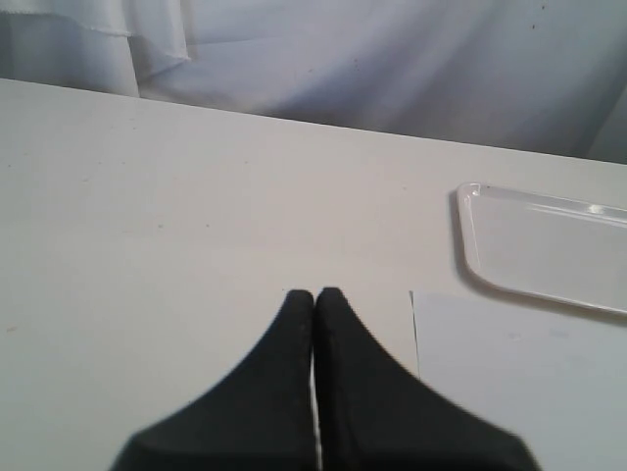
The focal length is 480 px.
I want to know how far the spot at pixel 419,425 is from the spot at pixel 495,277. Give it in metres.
0.433 m
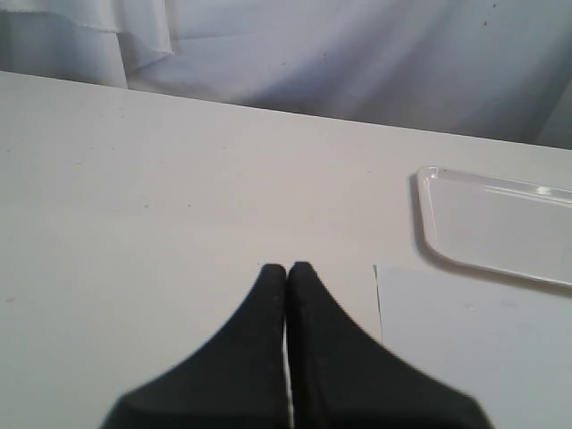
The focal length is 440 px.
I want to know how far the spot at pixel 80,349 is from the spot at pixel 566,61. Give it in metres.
0.959 m
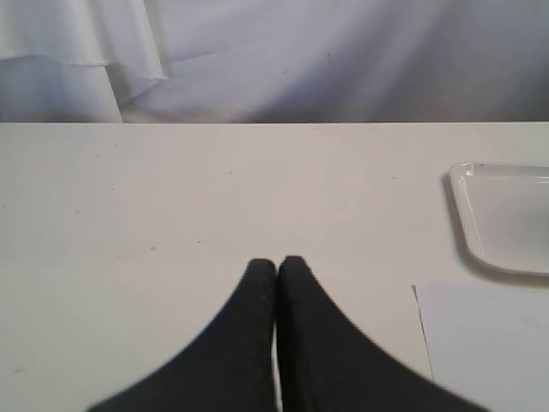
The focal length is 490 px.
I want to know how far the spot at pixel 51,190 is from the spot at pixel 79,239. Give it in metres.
0.124 m
